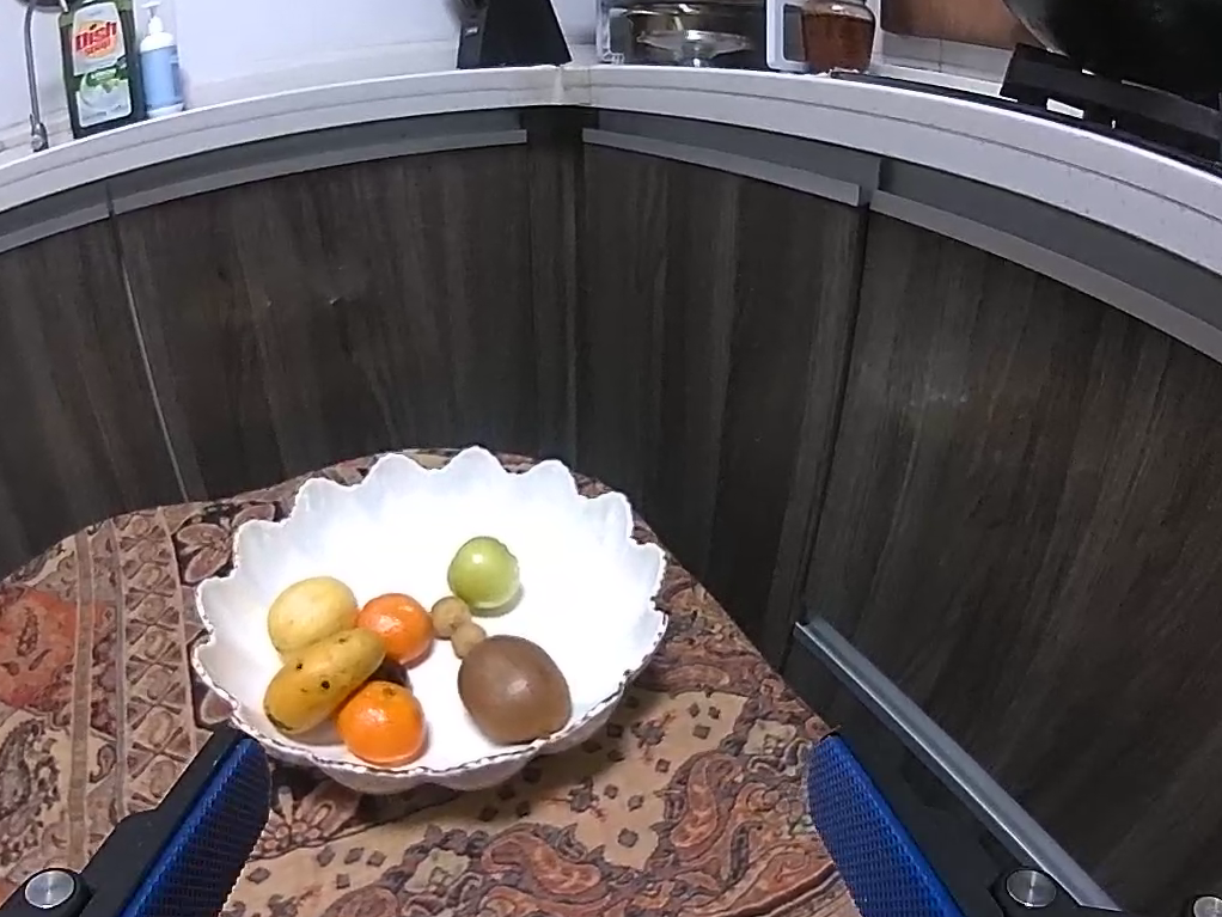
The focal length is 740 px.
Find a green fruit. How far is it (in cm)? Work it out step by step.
Position in the image: (487, 572)
Edge pixels: (484, 537), (484, 615)
Size in the image = 615 - 537 = 78 px
Actual size ≈ 5.0 cm
Distance = focal length * actual size / size in the image = 740 * 5.0 / 78 = 47.4 cm
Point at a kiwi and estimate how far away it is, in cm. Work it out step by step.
Position in the image: (513, 688)
Edge pixels: (482, 641), (543, 739)
Size in the image = sqrt((543 - 482)^2 + (739 - 641)^2) = 115 px
Actual size ≈ 6.2 cm
Distance = focal length * actual size / size in the image = 740 * 6.2 / 115 = 39.9 cm
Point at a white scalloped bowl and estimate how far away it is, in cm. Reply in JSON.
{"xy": [600, 542], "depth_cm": 48.5}
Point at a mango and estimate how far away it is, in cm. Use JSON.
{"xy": [328, 679], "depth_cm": 36.6}
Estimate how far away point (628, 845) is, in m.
0.350
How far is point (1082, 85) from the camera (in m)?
0.359
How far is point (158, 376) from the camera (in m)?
0.621
